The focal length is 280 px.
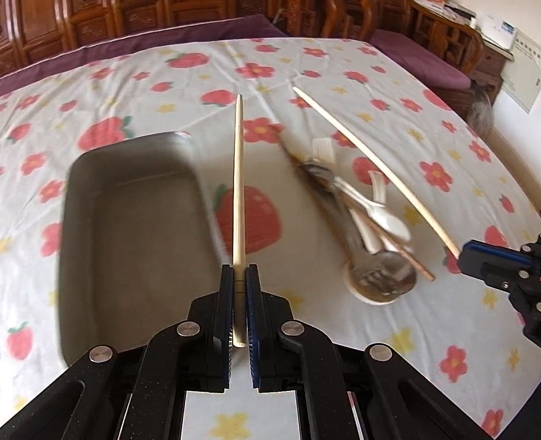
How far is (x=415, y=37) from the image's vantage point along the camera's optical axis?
1.157m

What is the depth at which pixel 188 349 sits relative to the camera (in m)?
0.075

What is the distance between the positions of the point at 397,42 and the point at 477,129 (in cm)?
84.7

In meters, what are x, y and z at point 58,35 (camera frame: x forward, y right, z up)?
(0.745, -0.876, 0.780)

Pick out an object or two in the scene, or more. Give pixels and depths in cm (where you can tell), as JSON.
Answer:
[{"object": "pale wooden chopstick", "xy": [238, 176]}, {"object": "grey metal tray", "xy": [139, 239], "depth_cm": 23.6}]

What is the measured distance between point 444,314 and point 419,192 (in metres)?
0.151

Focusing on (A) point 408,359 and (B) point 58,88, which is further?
(B) point 58,88

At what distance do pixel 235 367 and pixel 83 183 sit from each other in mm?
215

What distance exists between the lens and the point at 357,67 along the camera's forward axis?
512 mm

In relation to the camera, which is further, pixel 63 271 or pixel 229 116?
pixel 229 116

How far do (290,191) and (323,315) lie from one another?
13.0 cm

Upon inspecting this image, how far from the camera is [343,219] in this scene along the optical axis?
0.879 feet

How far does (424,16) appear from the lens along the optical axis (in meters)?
1.029

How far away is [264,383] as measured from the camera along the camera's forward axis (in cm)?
7.0

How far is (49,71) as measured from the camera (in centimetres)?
67.8

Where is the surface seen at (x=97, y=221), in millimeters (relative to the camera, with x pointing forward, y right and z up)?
(238, -168, -3)

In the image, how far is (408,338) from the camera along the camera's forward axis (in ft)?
0.684

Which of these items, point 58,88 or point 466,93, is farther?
point 466,93
